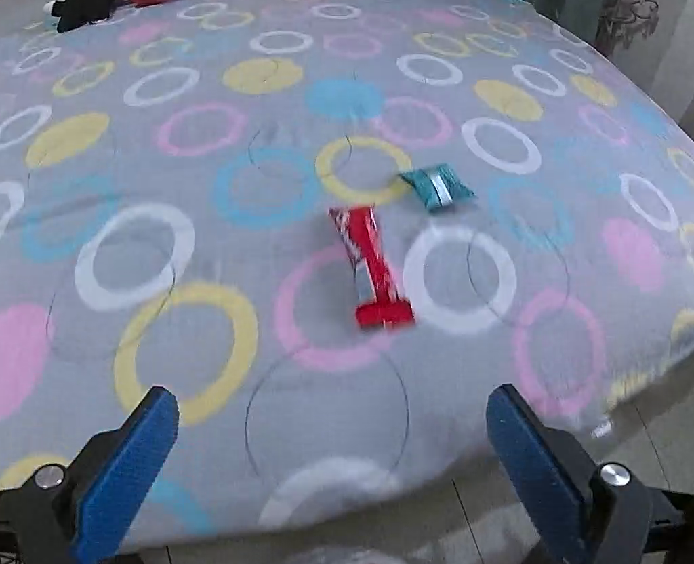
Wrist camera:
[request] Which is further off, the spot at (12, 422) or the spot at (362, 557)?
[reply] the spot at (362, 557)
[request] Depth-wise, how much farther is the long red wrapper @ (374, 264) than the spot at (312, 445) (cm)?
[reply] 5.7 centimetres
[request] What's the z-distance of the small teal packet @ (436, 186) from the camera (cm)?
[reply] 37.0 centimetres
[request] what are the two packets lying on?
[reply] they're on a grey fabric cover with a colourful pattern, which looks like a bed.
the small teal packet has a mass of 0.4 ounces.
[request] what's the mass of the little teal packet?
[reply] 0.4 ounces
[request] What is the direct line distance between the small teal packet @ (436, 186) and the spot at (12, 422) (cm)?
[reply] 40.1 centimetres
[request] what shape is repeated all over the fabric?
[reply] circles
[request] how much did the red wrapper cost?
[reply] can't tell from the photo
